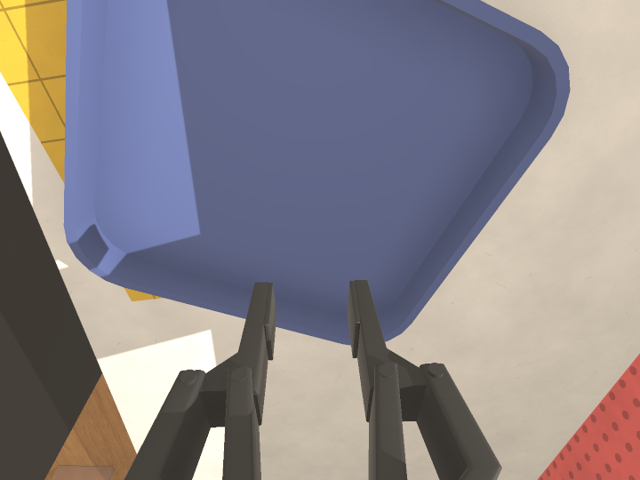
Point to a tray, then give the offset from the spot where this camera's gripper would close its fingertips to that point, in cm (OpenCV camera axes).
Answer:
(297, 147), offset (-1.2, -8.9, 10.9)

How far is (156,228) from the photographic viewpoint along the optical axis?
0.30 meters

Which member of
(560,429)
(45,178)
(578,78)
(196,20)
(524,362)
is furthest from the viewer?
(560,429)

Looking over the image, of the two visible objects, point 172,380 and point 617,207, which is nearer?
point 617,207

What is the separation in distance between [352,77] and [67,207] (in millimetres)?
209

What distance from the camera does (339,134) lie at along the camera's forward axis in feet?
0.86

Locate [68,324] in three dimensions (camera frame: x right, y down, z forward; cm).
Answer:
(-56.3, 19.0, 85.5)

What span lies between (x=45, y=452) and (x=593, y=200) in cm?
104.4

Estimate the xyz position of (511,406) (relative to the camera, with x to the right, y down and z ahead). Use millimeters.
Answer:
(227, 198, 453)

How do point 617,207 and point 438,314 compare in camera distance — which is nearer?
point 617,207

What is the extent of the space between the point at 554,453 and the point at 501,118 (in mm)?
494

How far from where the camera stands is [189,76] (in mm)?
240

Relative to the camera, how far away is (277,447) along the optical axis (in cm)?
50.2

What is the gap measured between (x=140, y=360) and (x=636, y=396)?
0.69 meters

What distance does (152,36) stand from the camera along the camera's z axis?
22.7cm

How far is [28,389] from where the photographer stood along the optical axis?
73.8 centimetres

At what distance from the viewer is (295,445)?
0.50 metres

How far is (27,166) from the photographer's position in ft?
0.91
